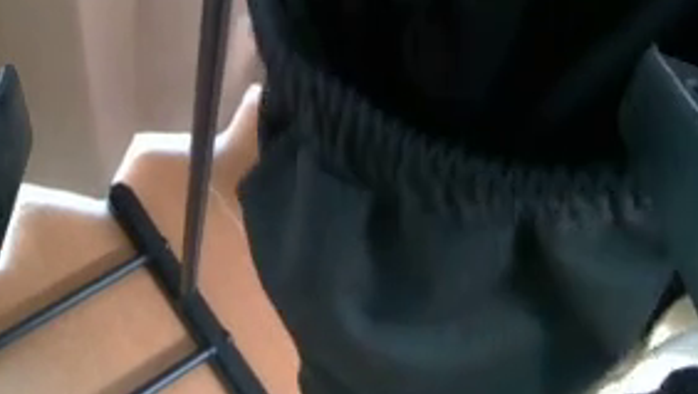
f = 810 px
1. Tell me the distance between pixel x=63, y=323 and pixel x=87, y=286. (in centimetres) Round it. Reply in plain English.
About 6 cm, straight-line.
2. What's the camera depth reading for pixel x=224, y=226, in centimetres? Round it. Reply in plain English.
Pixel x=224, y=226 sits about 125 cm away.
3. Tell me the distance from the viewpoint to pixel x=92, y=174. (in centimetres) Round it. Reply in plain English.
110 cm.
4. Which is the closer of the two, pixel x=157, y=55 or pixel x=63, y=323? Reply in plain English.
Pixel x=157, y=55 is closer to the camera.
